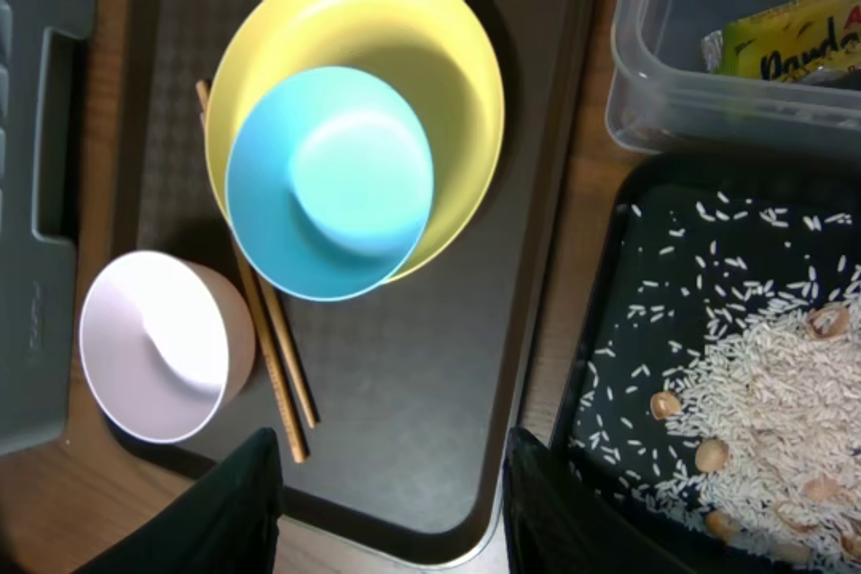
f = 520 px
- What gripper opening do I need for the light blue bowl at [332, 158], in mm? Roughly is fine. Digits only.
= 114
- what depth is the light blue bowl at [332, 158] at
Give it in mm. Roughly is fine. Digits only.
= 312
